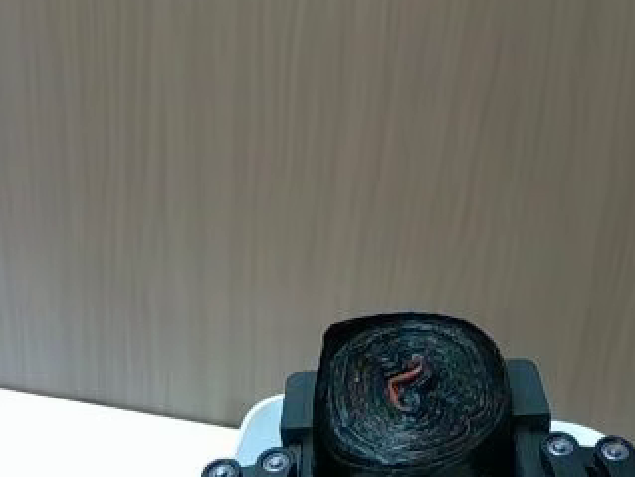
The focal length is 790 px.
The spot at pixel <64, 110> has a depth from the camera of 49.3 cm.
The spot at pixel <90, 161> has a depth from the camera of 50.6 cm.
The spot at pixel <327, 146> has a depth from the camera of 46.7 cm.
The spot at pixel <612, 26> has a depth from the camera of 40.1 cm.
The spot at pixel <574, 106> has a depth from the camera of 42.5 cm.
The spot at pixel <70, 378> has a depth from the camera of 58.8 cm.
